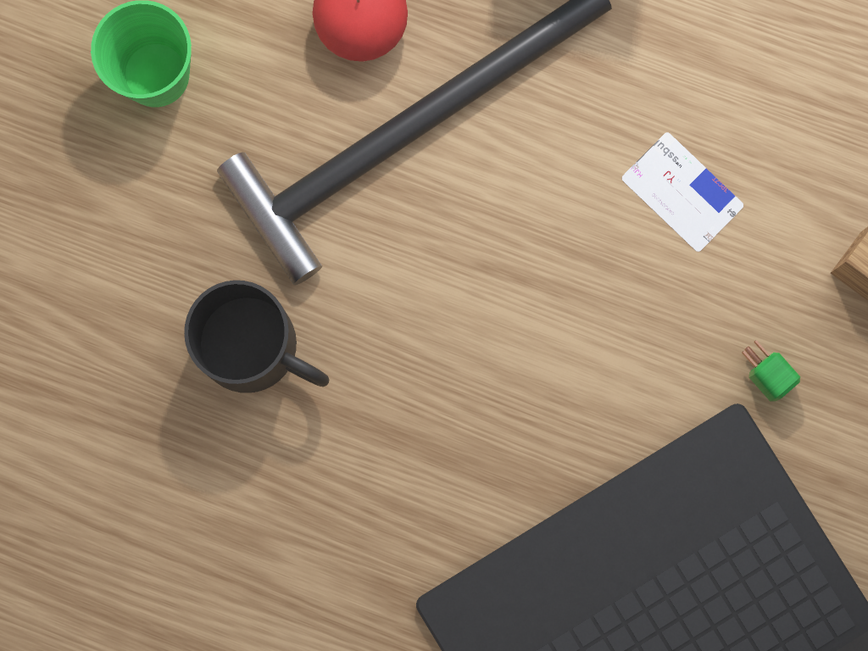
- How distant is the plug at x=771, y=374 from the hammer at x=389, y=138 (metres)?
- 0.35 metres
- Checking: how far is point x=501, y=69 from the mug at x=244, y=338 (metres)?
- 0.29 metres
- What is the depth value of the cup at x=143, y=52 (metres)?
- 1.54 metres
